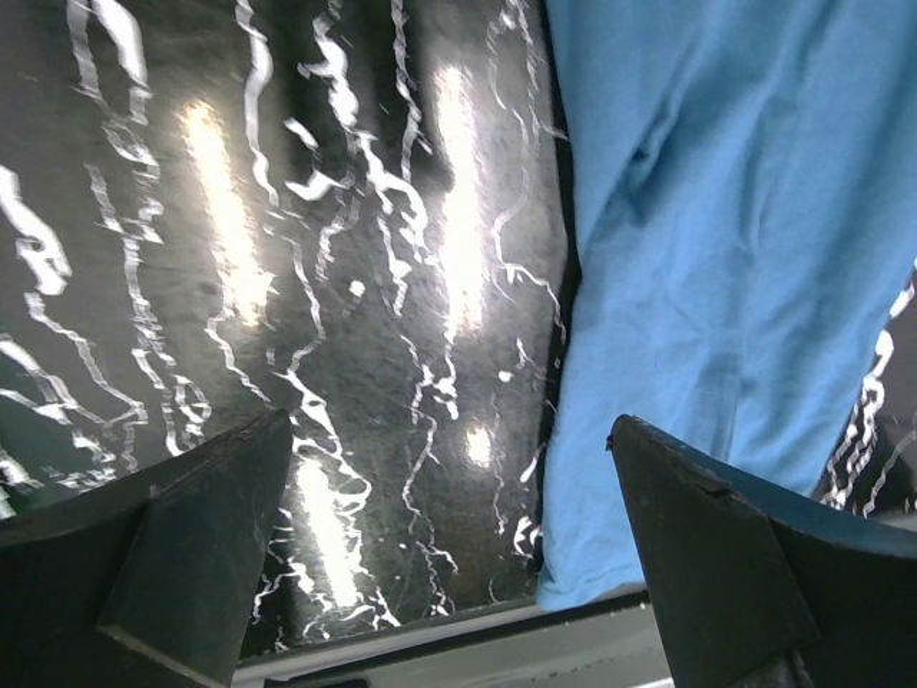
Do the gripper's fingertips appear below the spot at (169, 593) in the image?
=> No
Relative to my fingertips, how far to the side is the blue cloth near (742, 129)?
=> Right: 0.118 metres
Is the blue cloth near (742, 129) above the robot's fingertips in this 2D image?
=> Yes
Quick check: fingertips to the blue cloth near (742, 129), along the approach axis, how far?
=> 0.137 metres
